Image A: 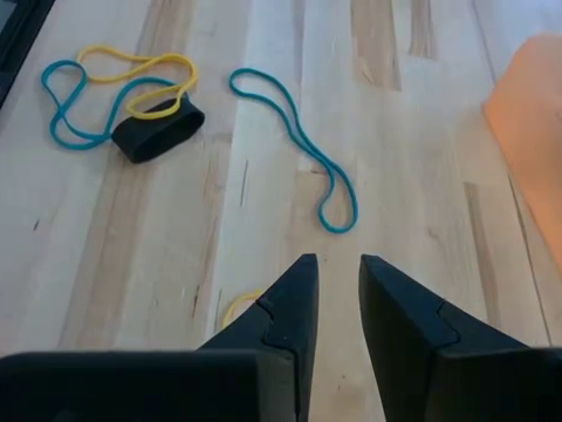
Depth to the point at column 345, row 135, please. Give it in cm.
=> 28.5
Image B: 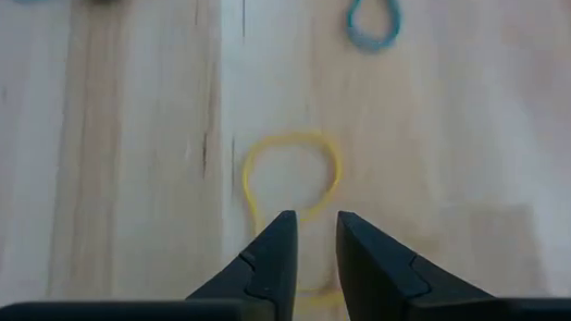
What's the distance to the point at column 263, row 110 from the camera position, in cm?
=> 16.3
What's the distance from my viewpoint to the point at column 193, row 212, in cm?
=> 14.9
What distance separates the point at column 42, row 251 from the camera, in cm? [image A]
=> 21.3
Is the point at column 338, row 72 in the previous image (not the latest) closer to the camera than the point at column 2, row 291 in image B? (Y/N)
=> N.
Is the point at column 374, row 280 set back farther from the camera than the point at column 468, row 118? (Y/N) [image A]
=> N.
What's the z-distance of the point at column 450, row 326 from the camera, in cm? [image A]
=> 6.5
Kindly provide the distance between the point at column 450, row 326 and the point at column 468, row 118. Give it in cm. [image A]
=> 30.2
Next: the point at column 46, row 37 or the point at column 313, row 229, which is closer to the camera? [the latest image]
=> point at column 313, row 229
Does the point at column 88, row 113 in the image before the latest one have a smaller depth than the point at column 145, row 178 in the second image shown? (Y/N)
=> N.
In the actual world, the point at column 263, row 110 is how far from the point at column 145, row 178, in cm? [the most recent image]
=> 6.0
